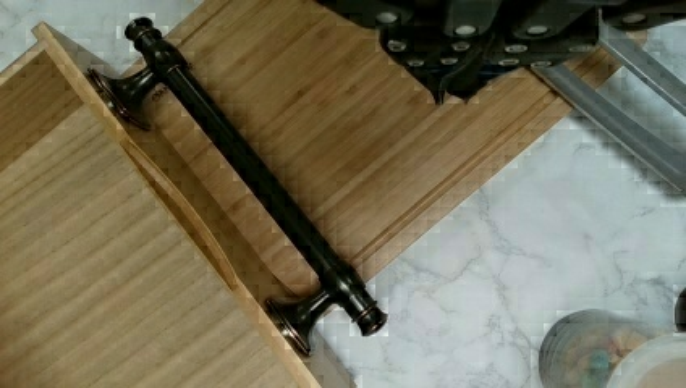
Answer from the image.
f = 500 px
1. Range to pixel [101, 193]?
45.7 cm.
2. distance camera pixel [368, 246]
44.1 cm.
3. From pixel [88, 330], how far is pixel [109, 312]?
2.5 cm.
